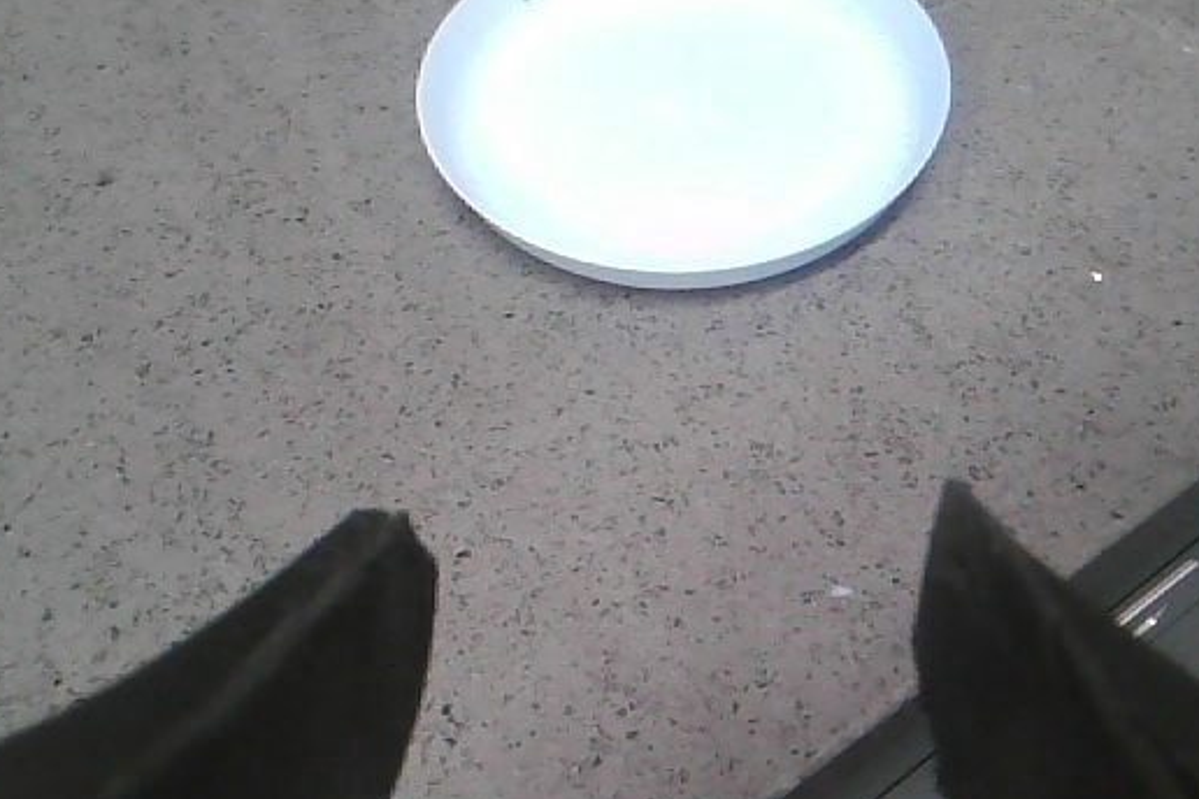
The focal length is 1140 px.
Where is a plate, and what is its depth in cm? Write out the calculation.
Position in the image: (670, 101)
Edge pixels: (417, 102), (949, 102)
Span in pixels = 949 - 417 = 532 px
Real span ~ 18.1 cm
Depth = focal length * real span / span in pixels = 1140 * 18.1 / 532 = 38.8 cm
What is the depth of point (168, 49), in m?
0.44
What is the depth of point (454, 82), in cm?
40.9
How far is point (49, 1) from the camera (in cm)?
46.3
